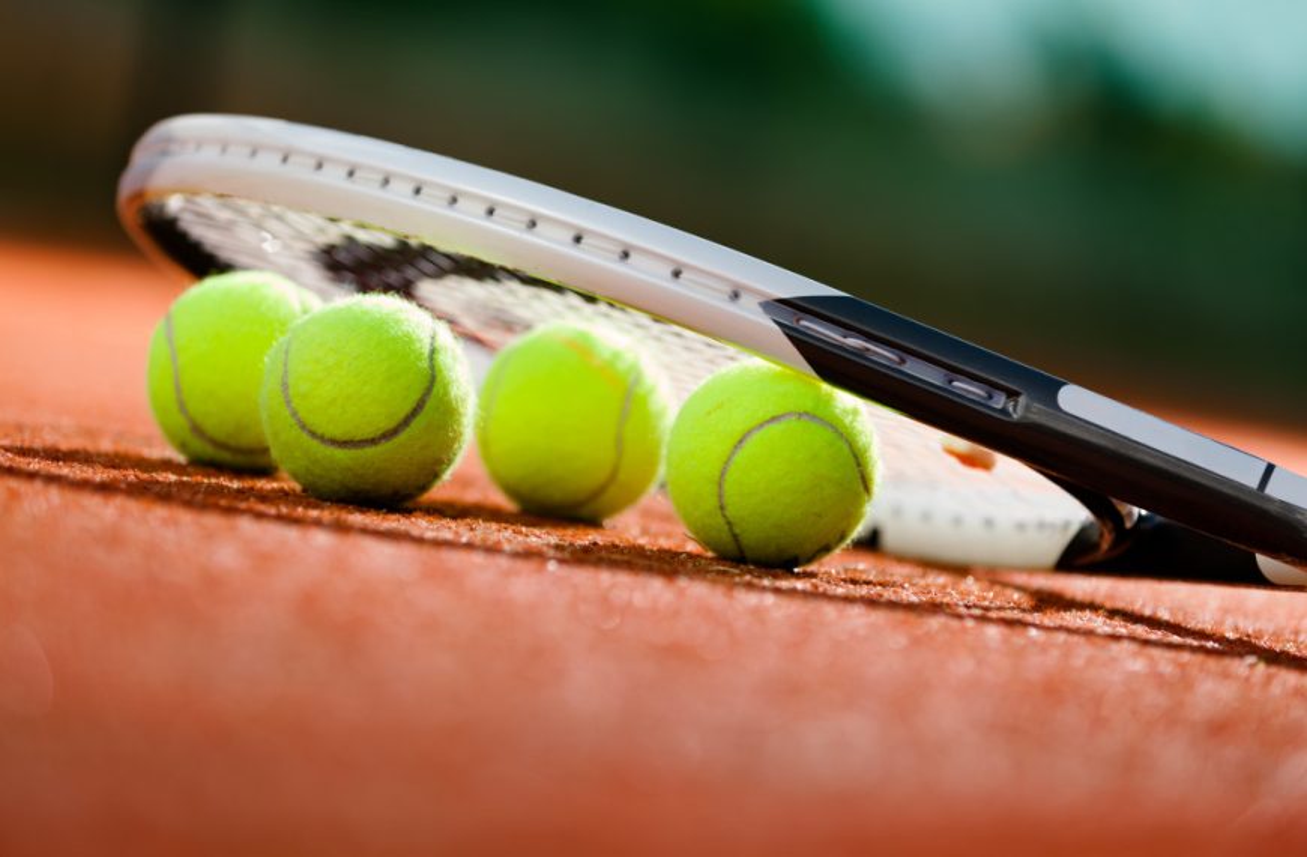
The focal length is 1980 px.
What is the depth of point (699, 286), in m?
0.558
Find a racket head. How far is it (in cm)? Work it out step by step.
Position in the image: (540, 280)
Endpoints: (149, 137), (1080, 505)
Size in the image = √((1080 − 149)² + (505 − 137)²) = 1001 px
Physical size ≈ 32.3 cm
Distance = focal length × physical size / size in the image = 1980 × 32.3 / 1001 = 63.9 cm
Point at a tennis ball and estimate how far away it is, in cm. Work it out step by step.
Position in the image: (367, 402)
Endpoints: (265, 430), (467, 372)
Size in the image = √((467 − 265)² + (430 − 372)²) = 210 px
Physical size ≈ 6.7 cm
Distance = focal length × physical size / size in the image = 1980 × 6.7 / 210 = 63.2 cm
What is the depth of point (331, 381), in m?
0.616
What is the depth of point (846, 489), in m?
0.611
